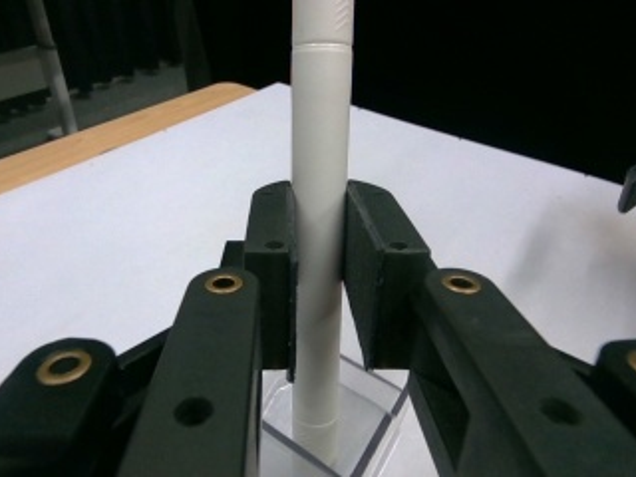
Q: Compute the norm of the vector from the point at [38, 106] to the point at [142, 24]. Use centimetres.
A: 72.4 centimeters
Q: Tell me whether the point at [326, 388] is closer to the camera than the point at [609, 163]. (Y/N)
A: Y
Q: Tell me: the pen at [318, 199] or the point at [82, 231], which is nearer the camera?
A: The pen at [318, 199]
